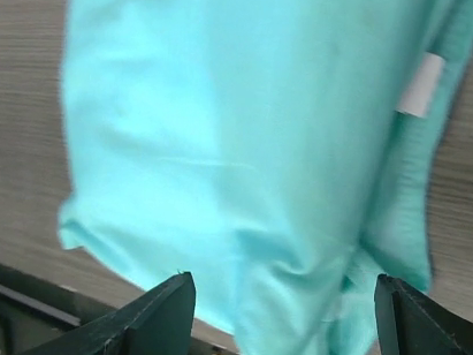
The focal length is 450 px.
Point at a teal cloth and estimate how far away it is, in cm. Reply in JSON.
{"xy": [243, 152], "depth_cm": 19.7}
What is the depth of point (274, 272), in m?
0.213
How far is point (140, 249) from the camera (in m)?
0.242
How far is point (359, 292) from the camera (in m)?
0.220
